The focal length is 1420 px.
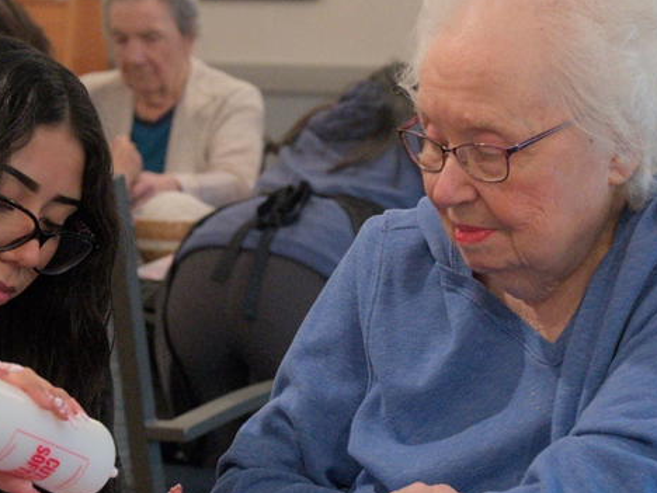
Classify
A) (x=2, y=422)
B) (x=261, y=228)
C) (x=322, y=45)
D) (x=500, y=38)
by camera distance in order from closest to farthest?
(x=2, y=422) → (x=500, y=38) → (x=261, y=228) → (x=322, y=45)

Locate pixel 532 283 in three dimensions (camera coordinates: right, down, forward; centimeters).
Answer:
(21, 4, 151)

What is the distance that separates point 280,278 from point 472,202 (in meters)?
1.51

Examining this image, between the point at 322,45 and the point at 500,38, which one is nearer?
the point at 500,38

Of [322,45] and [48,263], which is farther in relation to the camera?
[322,45]

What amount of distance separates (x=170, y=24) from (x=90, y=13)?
6.27ft

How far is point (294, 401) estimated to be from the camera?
1.60 m

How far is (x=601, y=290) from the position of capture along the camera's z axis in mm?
1458

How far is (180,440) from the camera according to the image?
7.70ft

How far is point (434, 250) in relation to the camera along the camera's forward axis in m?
1.57

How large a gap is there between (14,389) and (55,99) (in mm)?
577

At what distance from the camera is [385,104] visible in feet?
10.6

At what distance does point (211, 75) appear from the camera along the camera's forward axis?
181 inches

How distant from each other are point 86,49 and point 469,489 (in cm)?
502

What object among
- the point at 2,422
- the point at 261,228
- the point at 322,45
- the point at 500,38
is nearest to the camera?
the point at 2,422

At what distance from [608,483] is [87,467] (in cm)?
47

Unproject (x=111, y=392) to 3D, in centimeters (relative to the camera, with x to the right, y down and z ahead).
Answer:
(-28, 19, 179)

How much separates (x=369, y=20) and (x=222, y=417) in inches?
158

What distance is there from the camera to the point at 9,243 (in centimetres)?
151

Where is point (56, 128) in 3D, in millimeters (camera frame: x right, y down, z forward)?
(-298, -130, 1540)

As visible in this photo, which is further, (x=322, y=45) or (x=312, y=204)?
(x=322, y=45)

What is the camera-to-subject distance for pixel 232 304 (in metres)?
2.99

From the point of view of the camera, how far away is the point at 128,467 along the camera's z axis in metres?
2.23
